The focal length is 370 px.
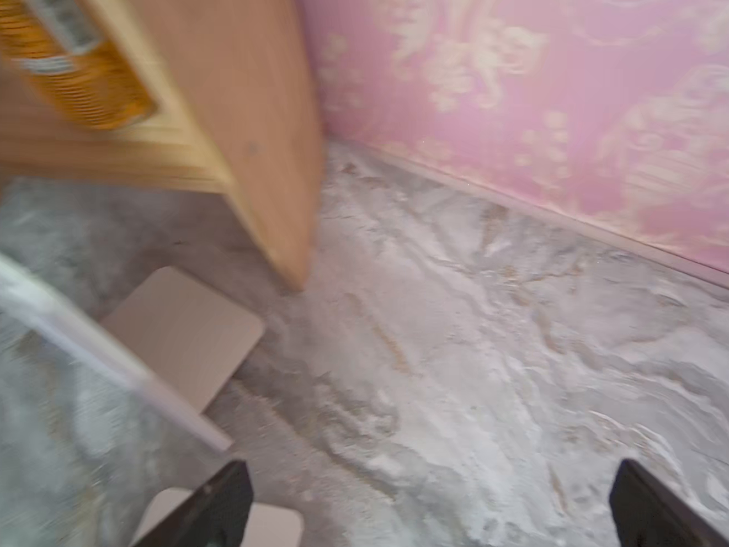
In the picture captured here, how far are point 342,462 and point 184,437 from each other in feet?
0.55

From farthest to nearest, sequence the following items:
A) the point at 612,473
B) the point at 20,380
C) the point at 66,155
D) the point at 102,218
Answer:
the point at 102,218, the point at 20,380, the point at 612,473, the point at 66,155

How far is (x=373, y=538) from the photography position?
1.245ft

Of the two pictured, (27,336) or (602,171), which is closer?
(602,171)

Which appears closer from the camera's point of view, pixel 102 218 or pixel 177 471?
pixel 177 471

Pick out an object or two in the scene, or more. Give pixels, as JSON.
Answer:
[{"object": "clear panel", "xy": [38, 301]}]

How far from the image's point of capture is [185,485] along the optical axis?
1.354 feet

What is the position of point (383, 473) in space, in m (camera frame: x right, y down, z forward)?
(0.024, 0.198, 0.400)

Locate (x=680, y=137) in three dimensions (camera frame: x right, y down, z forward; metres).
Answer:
(0.330, -0.133, 0.336)

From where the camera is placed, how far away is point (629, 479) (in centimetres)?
7.9

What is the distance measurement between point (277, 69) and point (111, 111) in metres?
0.12

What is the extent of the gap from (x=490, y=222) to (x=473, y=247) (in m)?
0.05

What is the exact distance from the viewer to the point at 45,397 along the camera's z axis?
17.96 inches

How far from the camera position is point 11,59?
0.808 ft

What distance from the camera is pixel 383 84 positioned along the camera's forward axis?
45.7 centimetres

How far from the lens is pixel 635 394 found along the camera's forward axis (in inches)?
15.89

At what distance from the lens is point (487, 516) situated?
1.232ft

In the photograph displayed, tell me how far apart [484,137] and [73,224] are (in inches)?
20.70
